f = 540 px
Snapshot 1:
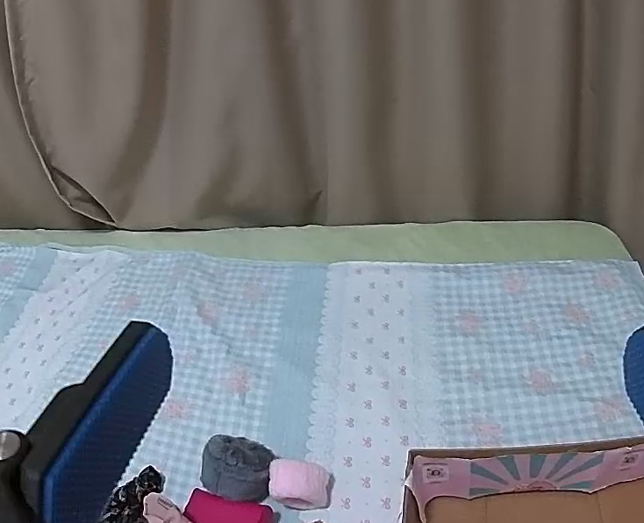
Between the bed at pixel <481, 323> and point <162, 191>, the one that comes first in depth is the bed at pixel <481, 323>.
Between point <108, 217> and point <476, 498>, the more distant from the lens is point <108, 217>.
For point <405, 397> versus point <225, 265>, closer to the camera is point <405, 397>.
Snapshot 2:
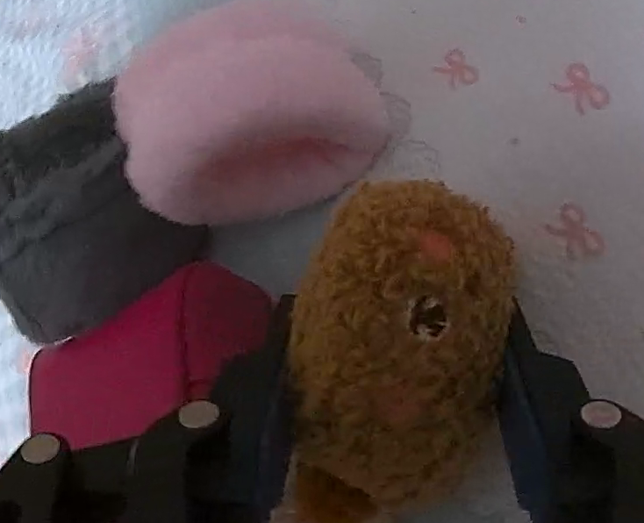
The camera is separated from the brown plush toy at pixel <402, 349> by 93 mm.
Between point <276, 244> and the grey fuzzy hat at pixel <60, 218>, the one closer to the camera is the grey fuzzy hat at pixel <60, 218>.
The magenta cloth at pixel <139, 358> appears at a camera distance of 128 mm.
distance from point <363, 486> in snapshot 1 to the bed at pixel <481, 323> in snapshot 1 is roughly 314 mm
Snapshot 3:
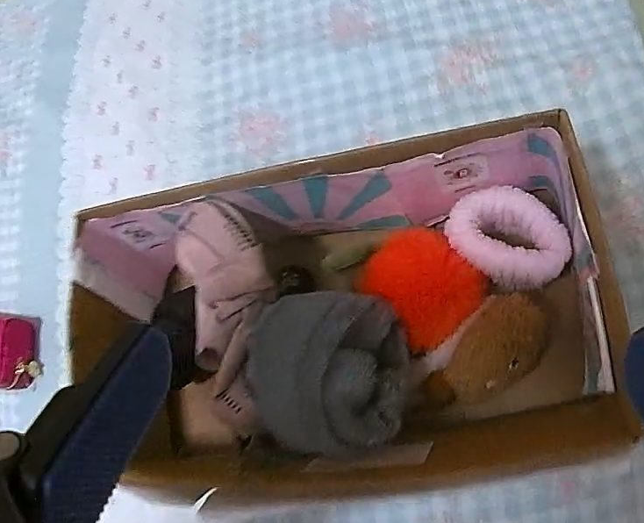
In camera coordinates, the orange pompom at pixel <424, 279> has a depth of 294 mm.
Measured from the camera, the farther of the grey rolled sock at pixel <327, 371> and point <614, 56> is point <614, 56>.
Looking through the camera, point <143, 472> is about 299 mm away.
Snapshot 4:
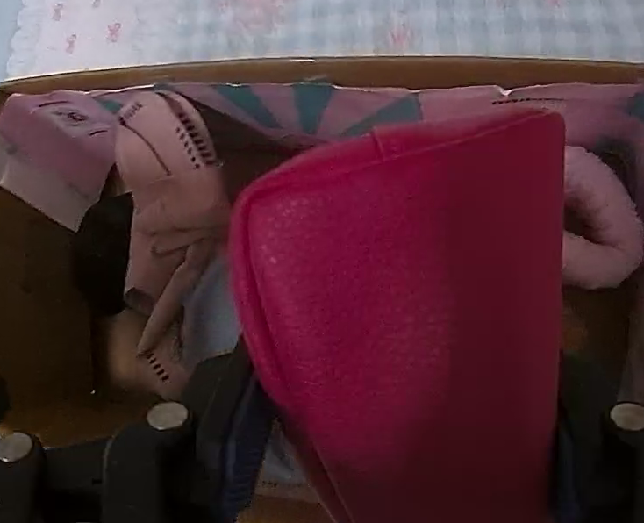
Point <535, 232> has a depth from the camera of 77 mm.
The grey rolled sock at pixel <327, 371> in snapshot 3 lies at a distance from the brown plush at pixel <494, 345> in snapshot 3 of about 90 mm.
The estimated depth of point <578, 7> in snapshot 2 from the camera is 119 mm.
